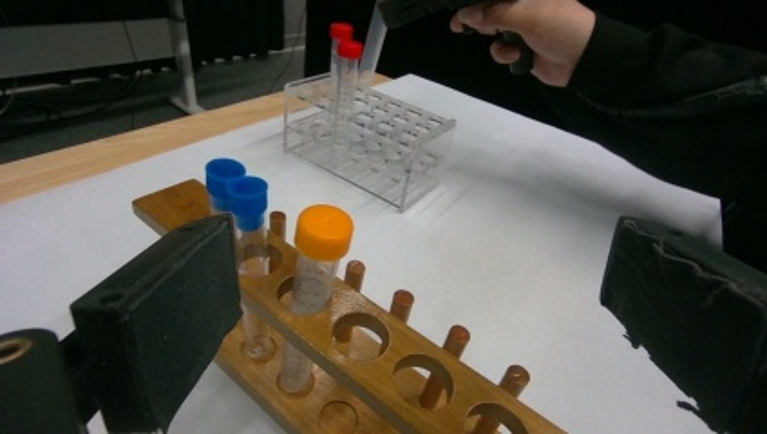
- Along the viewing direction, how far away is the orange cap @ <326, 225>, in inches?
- 5.6 inches
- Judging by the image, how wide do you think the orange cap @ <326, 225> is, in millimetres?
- 20 millimetres
